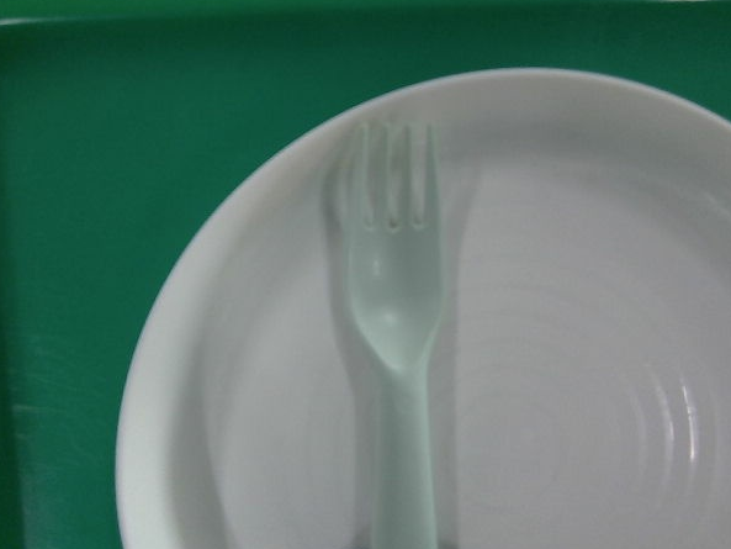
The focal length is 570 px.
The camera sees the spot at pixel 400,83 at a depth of 14.5cm.
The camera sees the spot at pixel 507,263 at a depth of 14.5cm.
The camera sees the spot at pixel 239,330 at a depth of 13.8cm.
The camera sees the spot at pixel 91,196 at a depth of 14.6cm.
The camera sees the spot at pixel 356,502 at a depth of 14.4cm.
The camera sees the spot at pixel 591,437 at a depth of 14.8cm.
